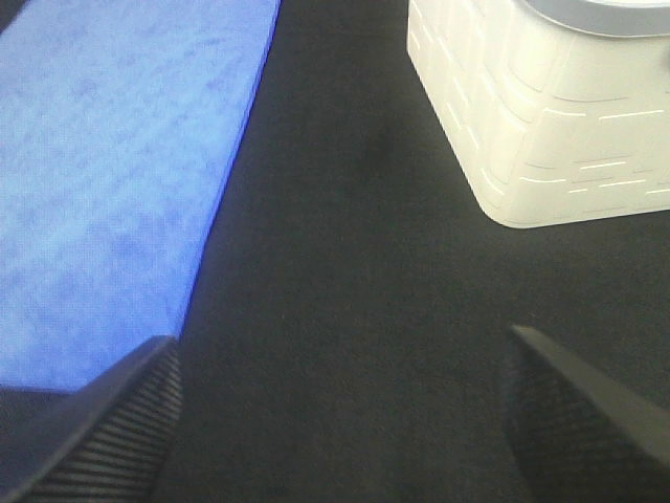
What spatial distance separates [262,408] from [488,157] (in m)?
0.248

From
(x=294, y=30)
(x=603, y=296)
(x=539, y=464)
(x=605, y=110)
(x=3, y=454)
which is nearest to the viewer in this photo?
(x=3, y=454)

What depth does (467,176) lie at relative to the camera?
46.5 centimetres

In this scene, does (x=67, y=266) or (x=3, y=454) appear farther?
(x=67, y=266)

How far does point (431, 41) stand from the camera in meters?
0.490

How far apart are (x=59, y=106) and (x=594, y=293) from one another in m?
0.527

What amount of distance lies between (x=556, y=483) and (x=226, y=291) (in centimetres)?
33.2

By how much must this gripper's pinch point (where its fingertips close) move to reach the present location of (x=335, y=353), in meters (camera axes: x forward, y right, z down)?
(0.251, 0.000, 0.054)

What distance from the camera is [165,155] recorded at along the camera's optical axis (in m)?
0.496

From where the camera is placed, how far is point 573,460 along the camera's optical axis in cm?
8.9

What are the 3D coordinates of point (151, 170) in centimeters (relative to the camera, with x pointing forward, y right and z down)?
(48.4, -16.9, -5.8)

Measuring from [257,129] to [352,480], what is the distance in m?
0.331

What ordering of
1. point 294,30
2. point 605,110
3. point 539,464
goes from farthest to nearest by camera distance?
point 294,30, point 605,110, point 539,464

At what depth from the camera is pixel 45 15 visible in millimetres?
643

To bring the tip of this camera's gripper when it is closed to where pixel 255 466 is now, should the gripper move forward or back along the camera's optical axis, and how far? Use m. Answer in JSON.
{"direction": "forward", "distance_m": 0.207}

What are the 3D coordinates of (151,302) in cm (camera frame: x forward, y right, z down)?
(40.0, -14.0, 5.2)

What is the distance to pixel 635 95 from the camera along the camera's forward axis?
0.321 metres

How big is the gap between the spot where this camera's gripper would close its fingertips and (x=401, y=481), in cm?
23.7

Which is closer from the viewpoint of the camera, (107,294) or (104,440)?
(104,440)

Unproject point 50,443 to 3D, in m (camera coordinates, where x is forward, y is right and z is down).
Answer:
(0.075, -0.040, 0.030)

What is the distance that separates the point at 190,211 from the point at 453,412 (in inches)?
10.54

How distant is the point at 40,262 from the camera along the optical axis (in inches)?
16.65

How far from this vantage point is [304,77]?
567 mm

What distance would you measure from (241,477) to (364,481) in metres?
0.076

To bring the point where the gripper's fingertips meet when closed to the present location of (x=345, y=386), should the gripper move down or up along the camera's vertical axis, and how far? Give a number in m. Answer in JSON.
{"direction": "down", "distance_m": 0.073}

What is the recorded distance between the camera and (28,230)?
44.3 cm

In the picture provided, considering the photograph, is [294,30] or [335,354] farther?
[294,30]
